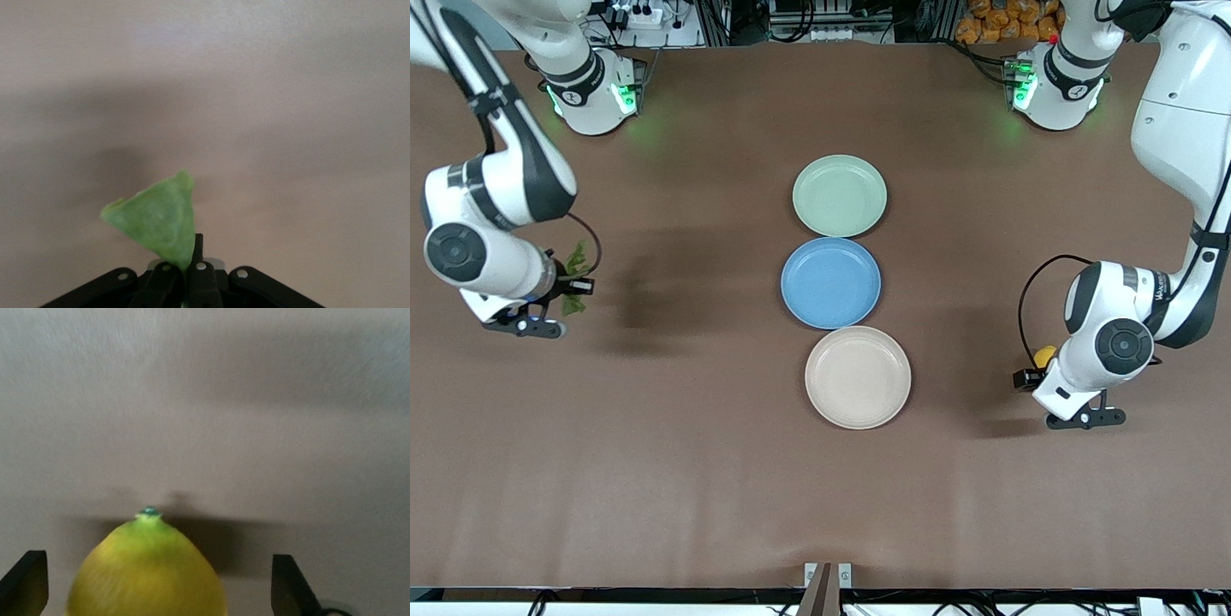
- What's the distance between the gripper's fingertips and the lemon @ (144, 601)? Report lengths in cm. Format: JSON
- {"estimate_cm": 4.0}
